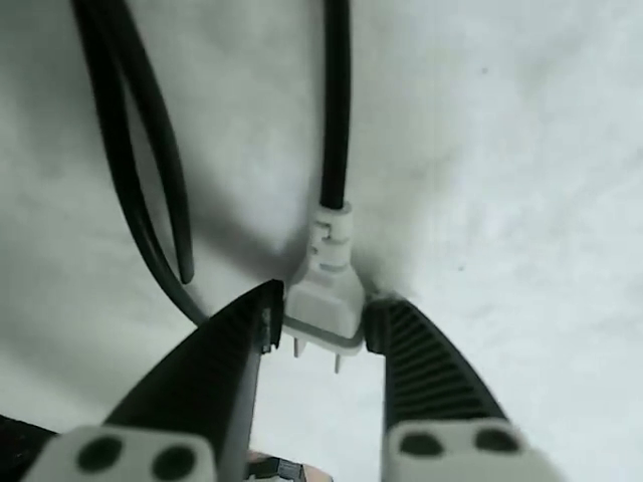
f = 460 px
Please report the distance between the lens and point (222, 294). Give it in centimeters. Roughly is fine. Point (222, 294) sits about 13 centimeters away.
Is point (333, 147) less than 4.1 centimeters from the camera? No
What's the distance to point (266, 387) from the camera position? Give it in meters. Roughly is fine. It's about 0.16 meters away.
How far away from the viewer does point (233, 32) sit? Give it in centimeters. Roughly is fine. It's 8 centimeters away.
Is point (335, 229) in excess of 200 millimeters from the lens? No
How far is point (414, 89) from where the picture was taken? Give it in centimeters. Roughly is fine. About 8 centimeters from the camera.
